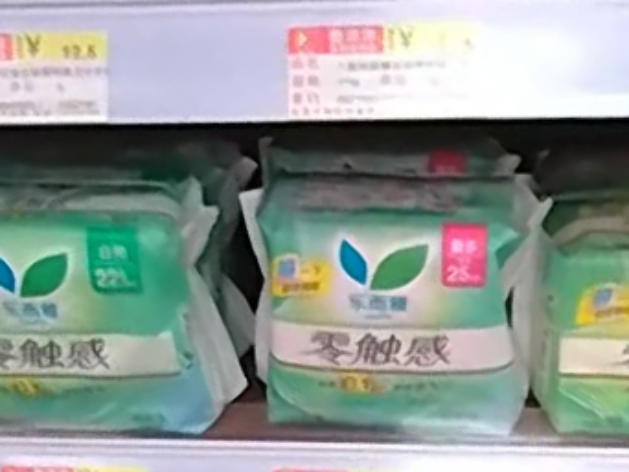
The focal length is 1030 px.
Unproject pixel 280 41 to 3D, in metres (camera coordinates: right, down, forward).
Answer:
(-0.011, -0.064, 0.341)

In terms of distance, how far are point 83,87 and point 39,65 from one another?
0.054 ft

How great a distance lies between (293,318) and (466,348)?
6.7 cm

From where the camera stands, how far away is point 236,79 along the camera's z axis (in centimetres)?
34.3

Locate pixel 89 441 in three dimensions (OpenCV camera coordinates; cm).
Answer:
(-9.4, 8.6, 42.4)

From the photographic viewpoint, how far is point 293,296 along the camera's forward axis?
0.39 meters

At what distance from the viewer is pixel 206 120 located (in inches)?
13.46

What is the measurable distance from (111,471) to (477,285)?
17.1 centimetres

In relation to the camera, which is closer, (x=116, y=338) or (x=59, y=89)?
(x=59, y=89)

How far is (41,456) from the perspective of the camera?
1.400ft

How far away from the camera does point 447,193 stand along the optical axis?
39.8 cm

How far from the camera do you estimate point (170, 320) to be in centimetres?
39.7

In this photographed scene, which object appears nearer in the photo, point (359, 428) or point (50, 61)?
point (50, 61)

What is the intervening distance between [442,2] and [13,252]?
184 mm

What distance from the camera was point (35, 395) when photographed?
0.42 m

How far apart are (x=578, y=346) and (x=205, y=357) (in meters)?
0.15

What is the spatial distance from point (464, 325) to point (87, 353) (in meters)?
0.15

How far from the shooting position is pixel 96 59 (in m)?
0.35

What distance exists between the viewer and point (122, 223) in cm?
38.7

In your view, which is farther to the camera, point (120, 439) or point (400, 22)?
point (120, 439)

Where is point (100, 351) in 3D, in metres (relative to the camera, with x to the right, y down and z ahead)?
(-0.085, 0.046, 0.406)
